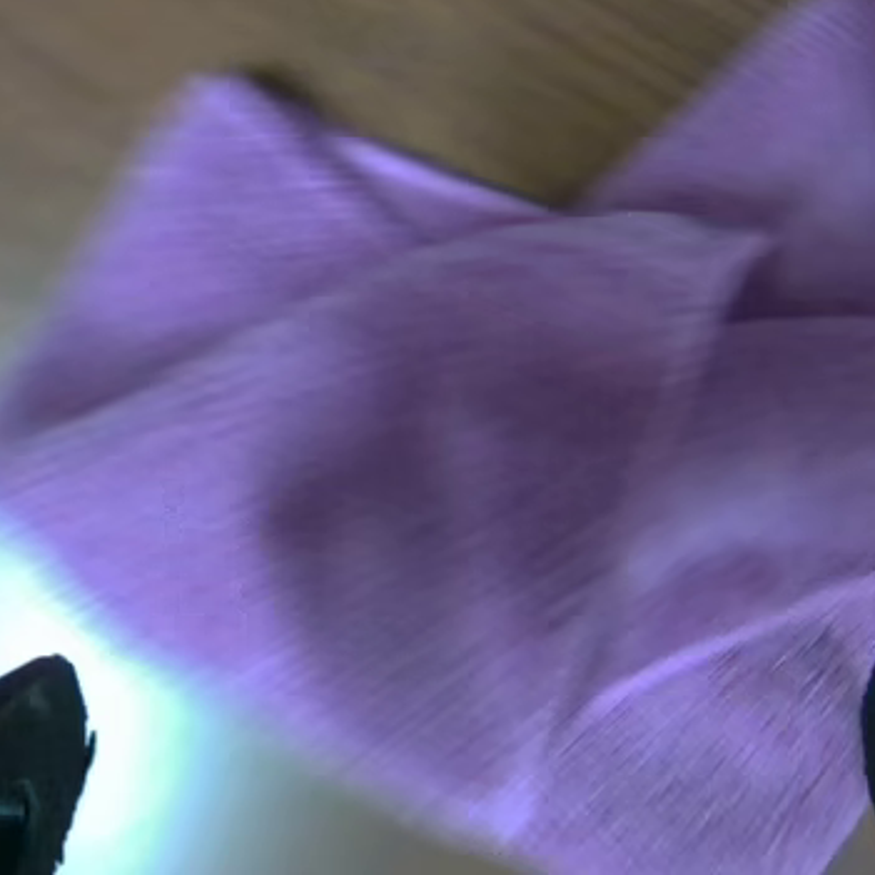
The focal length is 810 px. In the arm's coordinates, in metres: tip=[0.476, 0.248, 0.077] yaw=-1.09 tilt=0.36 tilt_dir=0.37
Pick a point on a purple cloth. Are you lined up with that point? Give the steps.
Purple cloth: pixel (522, 474)
Going straight down, the gripper lands at: (448, 567)
Offset right in the image: about 0.015 m
Offset up in the image: about 0.019 m
Image right, in the arm's axes = (cos(yaw), sin(yaw)) = (cos(-1.09), sin(-1.09)) = (0.462, -0.887)
Image up, in the arm's axes = (-sin(yaw), cos(yaw)) = (0.887, 0.462)
Move = offset right * image right + offset up * image up = 0.015 * (0.462, -0.887) + 0.019 * (0.887, 0.462) = (0.024, -0.005) m
Goal = tip + move = (0.476, 0.248) + (0.024, -0.005) = (0.500, 0.243) m
Distance to move = sqrt(0.024^2 + (-0.005)^2) = 0.025 m
Lined up (within 0.02 m)? 0.025 >= 0.02, so no
